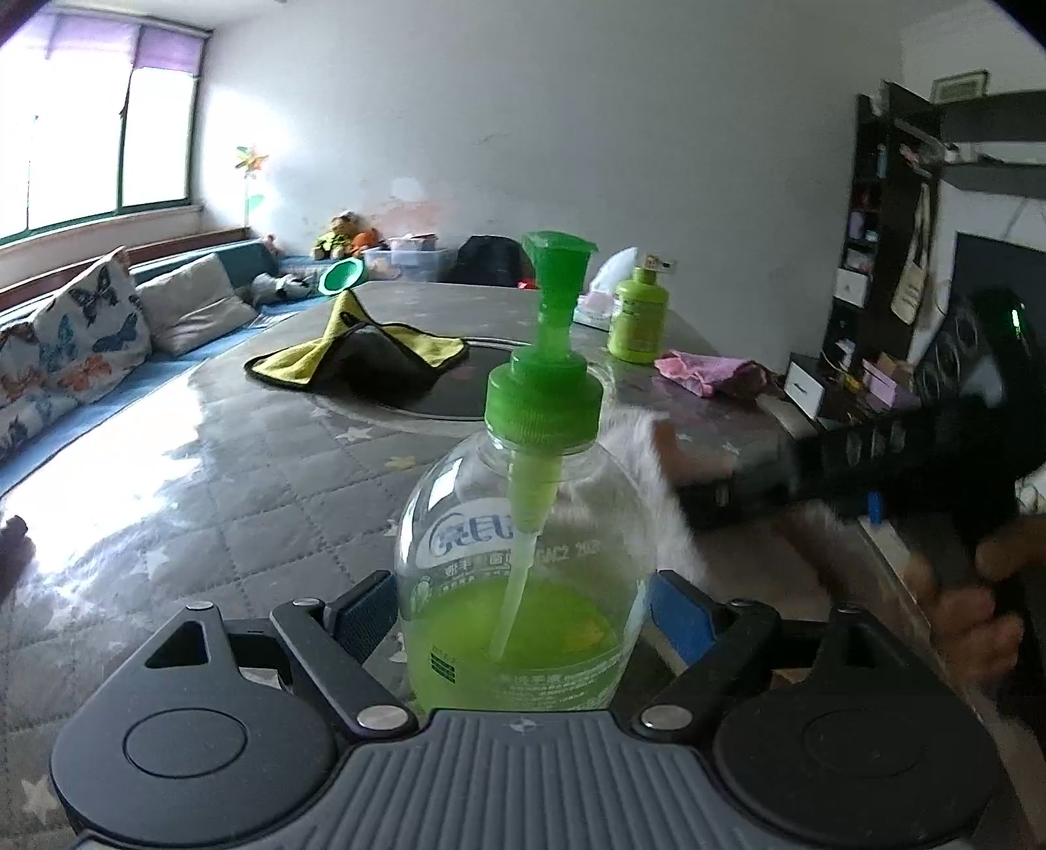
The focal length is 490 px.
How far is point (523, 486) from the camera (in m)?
0.109
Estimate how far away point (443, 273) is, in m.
2.384
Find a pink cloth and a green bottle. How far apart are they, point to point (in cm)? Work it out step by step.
Pink cloth: pixel (706, 376), depth ≈ 52.3 cm
Green bottle: pixel (641, 302), depth ≈ 55.9 cm
Difference in the image plane ≈ 11.6 cm
Depth difference = 55.9 - 52.3 = 3.6 cm
Distance = √(difference in the image plane² + depth difference²) = √(11.6² + 3.6²) = 12.1 cm
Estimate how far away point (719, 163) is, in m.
2.152
